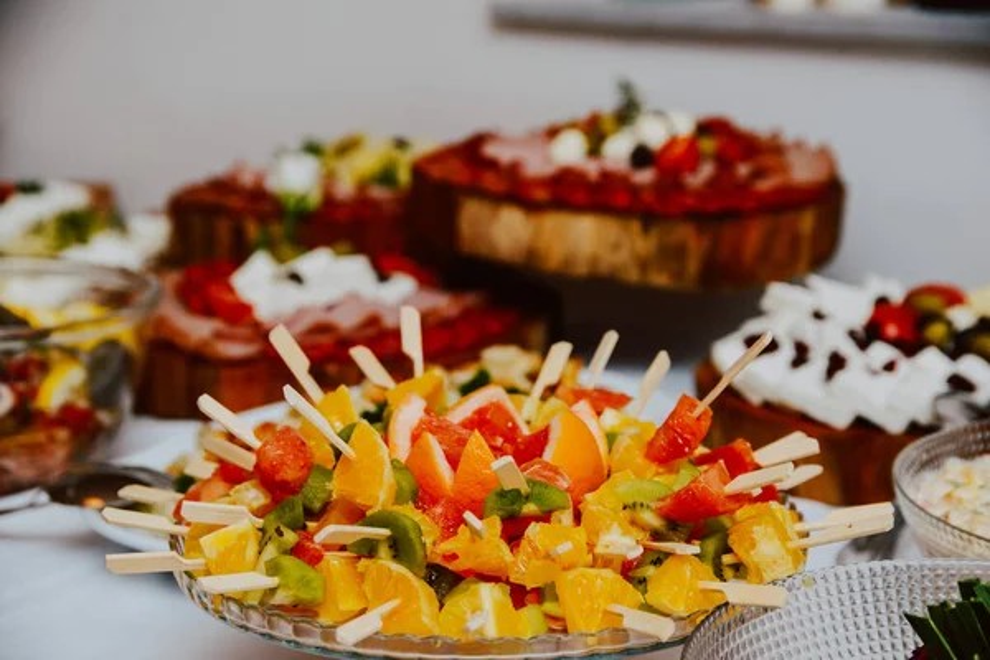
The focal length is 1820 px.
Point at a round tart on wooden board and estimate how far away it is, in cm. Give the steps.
Position in the image: (631, 202)
Opposite edges: (410, 198), (842, 205)
Span in the image = √((842 − 410)² + (205 − 198)²) = 432 px
Physical span ≈ 39.0 cm
Distance from the camera = focal length × physical span ÷ span in the image = 1820 × 39.0 ÷ 432 = 164.3 cm
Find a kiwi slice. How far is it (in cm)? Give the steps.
Position in the image: (396, 542)
Opposite edges: (358, 523), (424, 555)
Span in the image = √((424 − 358)² + (555 − 523)²) = 73 px
Physical span ≈ 3.6 cm
Distance from the camera = focal length × physical span ÷ span in the image = 1820 × 3.6 ÷ 73 = 89.8 cm
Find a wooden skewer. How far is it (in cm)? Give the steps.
Position in the image: (847, 532)
Opposite edges: (787, 545), (893, 520)
Span in the image = √((893 − 787)² + (545 − 520)²) = 109 px
Physical span ≈ 5.5 cm
Distance from the camera = focal length × physical span ÷ span in the image = 1820 × 5.5 ÷ 109 = 91.8 cm
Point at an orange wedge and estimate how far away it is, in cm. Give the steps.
Position in the image: (576, 452)
Opposite edges: (560, 414), (591, 490)
Span in the image = √((591 − 560)² + (490 − 414)²) = 82 px
Physical span ≈ 4.4 cm
Distance from the camera = focal length × physical span ÷ span in the image = 1820 × 4.4 ÷ 82 = 97.7 cm
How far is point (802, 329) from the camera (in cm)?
144.8
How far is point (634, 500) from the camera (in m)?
0.936
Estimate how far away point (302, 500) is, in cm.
95.1
